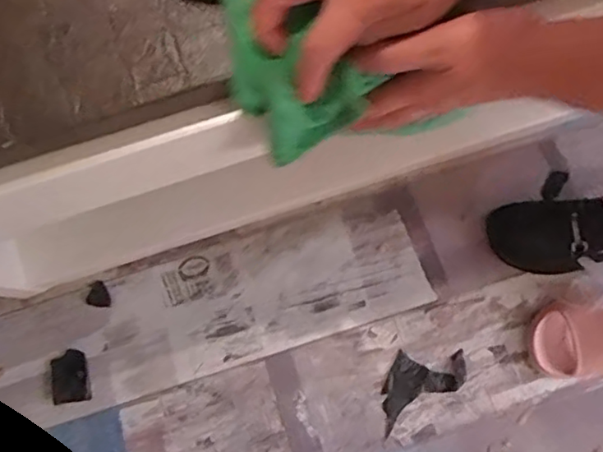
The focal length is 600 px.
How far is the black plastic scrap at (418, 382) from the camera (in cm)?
79.1
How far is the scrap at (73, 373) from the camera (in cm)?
80.0
